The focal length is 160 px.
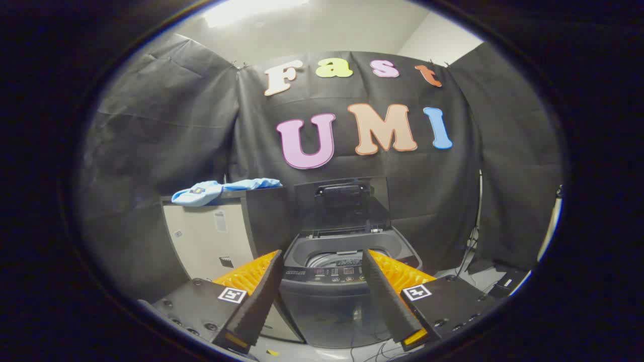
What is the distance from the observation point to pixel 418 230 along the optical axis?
0.73 m

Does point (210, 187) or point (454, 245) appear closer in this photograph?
point (210, 187)

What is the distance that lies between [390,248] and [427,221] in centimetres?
40.5

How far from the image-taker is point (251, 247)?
0.31 metres

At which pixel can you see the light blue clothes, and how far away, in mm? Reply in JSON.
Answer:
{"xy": [218, 188], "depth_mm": 312}

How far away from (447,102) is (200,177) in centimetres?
143.7

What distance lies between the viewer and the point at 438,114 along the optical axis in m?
0.68

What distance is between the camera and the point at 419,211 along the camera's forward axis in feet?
2.37

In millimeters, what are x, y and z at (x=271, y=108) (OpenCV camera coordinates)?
(-294, -499, 777)

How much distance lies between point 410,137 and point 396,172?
0.737ft

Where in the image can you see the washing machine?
(335, 292)

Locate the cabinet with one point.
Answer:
(211, 237)

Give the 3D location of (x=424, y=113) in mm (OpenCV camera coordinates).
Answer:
(542, -462, 689)

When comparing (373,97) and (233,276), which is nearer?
(233,276)

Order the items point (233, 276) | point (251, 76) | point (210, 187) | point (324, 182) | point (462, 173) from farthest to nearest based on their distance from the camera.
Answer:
point (251, 76)
point (462, 173)
point (324, 182)
point (210, 187)
point (233, 276)

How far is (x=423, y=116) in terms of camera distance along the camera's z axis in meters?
0.69

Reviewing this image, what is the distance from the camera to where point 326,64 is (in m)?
0.73

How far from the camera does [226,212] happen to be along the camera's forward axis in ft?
1.01

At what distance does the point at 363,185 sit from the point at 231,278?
0.52m

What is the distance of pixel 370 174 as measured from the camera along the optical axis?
29.18 inches
